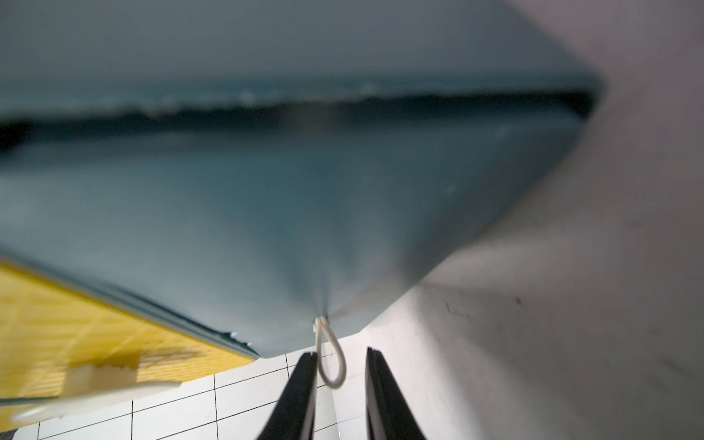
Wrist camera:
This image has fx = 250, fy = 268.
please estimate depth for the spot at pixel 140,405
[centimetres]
about 54.2 cm

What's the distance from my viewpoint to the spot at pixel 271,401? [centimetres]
about 58.1 cm

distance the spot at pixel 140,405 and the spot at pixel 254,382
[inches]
about 9.5 in

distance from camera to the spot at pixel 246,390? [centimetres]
about 57.9 cm

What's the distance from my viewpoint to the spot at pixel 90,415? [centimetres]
about 52.7 cm

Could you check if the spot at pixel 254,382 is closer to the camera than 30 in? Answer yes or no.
yes

